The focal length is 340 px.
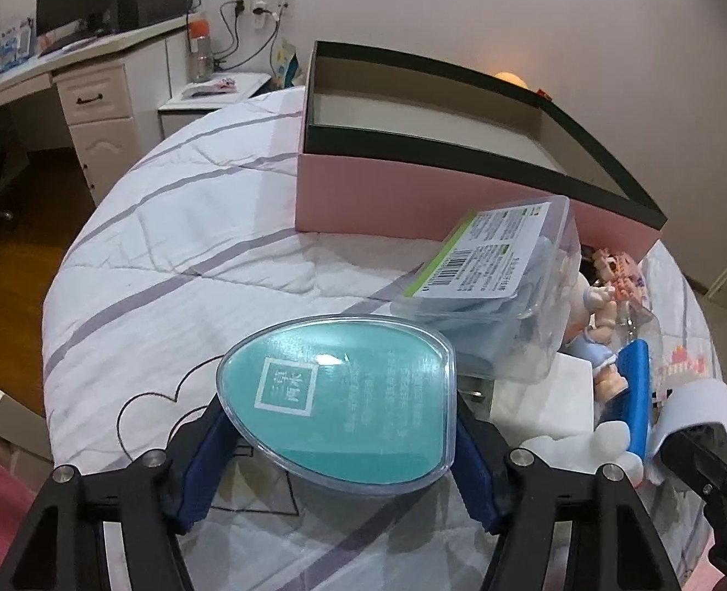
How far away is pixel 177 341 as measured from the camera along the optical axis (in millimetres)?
117

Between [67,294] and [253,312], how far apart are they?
100 millimetres

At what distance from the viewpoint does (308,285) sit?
0.488 ft

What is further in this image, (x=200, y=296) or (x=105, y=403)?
(x=200, y=296)

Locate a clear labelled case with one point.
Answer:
(497, 270)

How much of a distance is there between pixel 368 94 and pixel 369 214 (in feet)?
0.733

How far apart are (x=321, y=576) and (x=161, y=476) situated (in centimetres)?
6.0

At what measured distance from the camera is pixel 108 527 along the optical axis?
0.229 ft

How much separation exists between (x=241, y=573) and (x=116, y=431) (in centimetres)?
6.6

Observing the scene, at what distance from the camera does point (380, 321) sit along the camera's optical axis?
10.4 centimetres

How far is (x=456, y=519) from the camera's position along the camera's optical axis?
9.8 cm

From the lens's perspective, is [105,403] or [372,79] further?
[372,79]

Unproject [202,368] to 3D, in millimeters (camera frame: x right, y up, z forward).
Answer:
(-59, -27, 114)

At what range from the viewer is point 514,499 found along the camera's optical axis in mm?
64

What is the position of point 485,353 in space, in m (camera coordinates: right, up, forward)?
(0.042, -0.020, 0.110)

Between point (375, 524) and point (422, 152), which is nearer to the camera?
point (375, 524)

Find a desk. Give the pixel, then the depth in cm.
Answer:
[84,83], 58.6 cm

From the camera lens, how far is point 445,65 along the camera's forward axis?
0.298m

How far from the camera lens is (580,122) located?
3.759 feet

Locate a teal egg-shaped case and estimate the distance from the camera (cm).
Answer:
(343, 397), 8.9 cm
